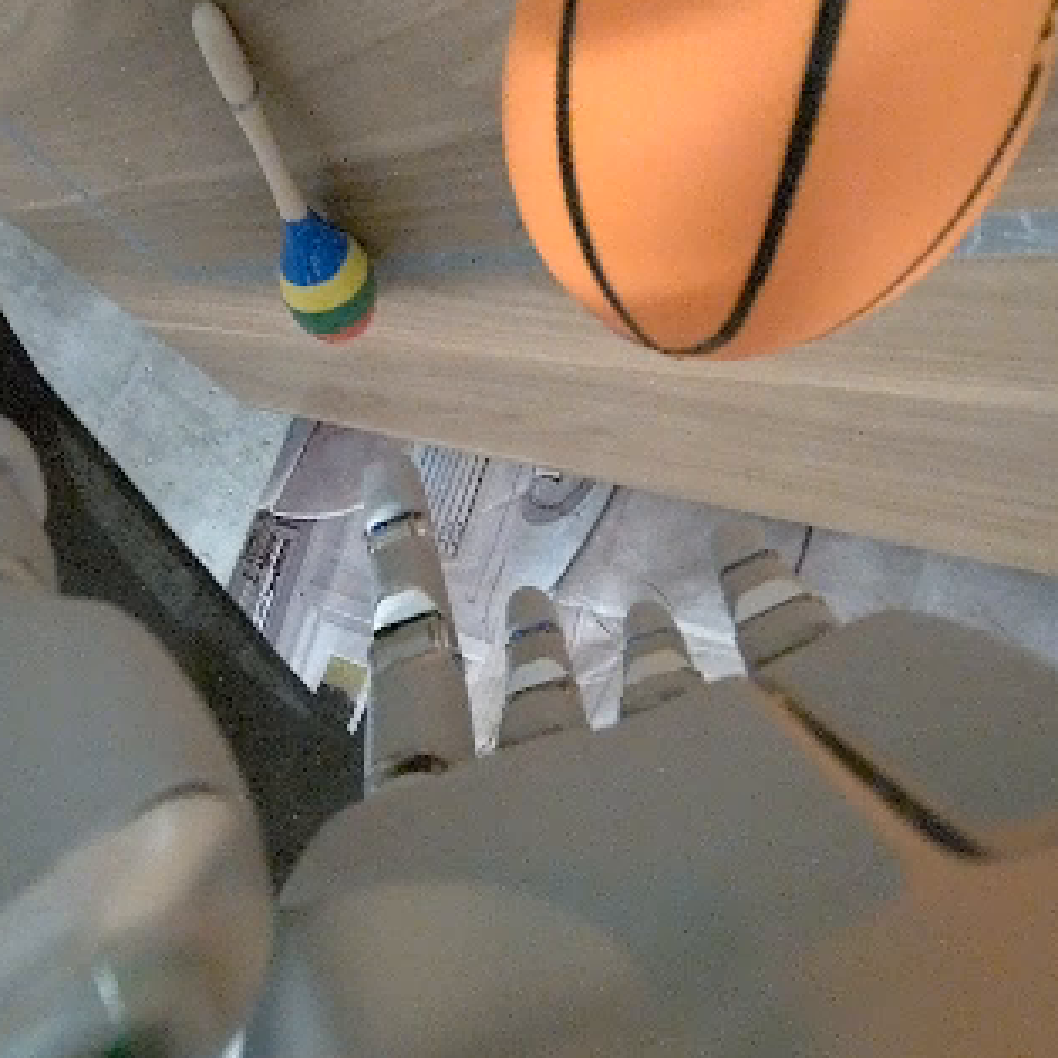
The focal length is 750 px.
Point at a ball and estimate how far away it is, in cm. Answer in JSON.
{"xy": [773, 82], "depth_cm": 14.3}
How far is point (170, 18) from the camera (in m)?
0.353
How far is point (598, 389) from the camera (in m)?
0.492
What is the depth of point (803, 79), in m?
0.141
